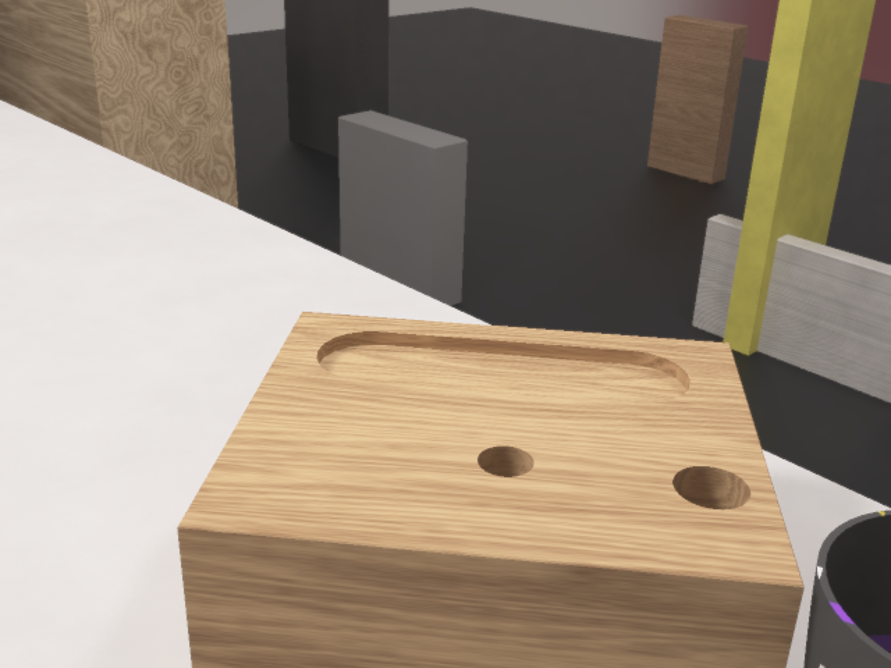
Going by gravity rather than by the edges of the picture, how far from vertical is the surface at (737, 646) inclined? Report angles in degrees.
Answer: 0 degrees
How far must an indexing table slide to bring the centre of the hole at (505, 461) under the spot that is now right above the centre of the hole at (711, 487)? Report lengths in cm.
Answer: 6.9cm
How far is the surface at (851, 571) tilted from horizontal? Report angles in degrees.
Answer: 85 degrees
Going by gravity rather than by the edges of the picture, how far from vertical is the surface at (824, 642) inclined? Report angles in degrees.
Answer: 4 degrees
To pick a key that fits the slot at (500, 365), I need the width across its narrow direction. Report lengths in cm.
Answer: 4.4cm
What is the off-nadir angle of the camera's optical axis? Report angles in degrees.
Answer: 64 degrees
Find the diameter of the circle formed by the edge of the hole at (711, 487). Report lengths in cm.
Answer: 2.5cm
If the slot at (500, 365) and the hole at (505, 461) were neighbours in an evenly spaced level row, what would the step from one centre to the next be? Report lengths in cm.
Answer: 7.1cm
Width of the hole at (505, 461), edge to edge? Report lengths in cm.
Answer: 1.9cm
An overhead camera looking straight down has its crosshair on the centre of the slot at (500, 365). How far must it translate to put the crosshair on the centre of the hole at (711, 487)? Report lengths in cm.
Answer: 10.6cm
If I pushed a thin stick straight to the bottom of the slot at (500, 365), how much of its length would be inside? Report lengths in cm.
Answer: 0.6cm
